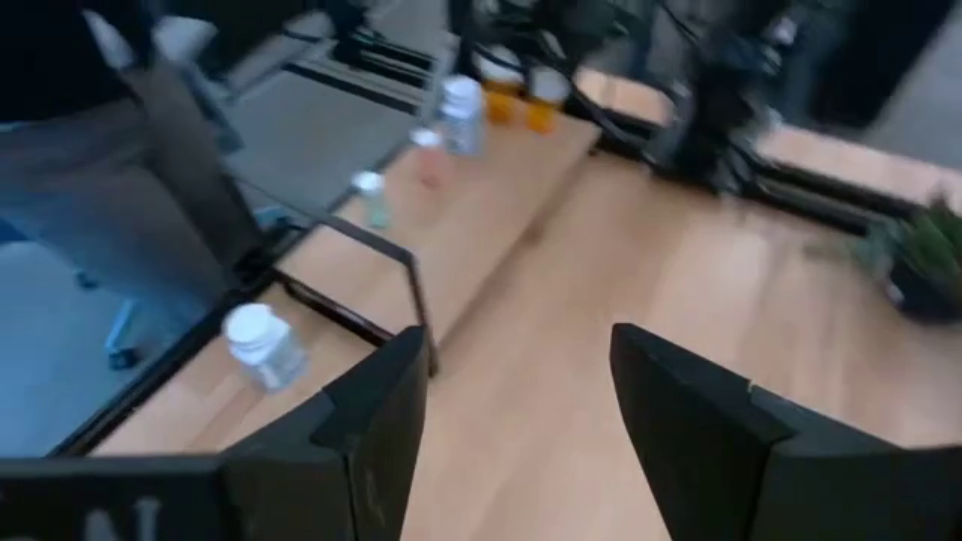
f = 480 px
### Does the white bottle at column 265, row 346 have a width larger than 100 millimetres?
Nope

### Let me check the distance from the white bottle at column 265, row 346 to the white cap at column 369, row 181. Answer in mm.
Around 191 millimetres

